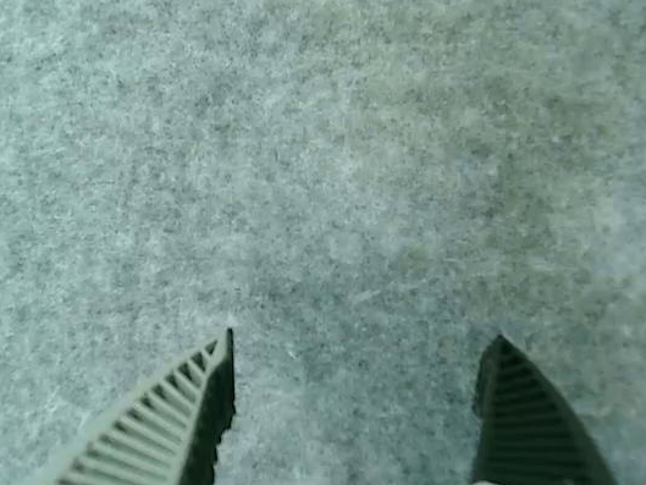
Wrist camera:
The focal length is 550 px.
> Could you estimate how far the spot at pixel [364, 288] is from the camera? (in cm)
In this image, the depth of the spot at pixel [364, 288] is roughly 13.1 centimeters.
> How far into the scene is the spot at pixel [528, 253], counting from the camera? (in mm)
The spot at pixel [528, 253] lies at roughly 133 millimeters from the camera.
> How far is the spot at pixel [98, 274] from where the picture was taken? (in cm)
In camera coordinates, the spot at pixel [98, 274] has a depth of 13.2 centimeters.
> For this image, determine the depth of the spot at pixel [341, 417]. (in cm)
The camera is separated from the spot at pixel [341, 417] by 12.7 centimeters.
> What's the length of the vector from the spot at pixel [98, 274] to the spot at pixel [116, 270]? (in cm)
The spot at pixel [116, 270] lies at a distance from the spot at pixel [98, 274] of about 0.5 centimeters.
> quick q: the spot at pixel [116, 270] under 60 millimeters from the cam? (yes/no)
No.
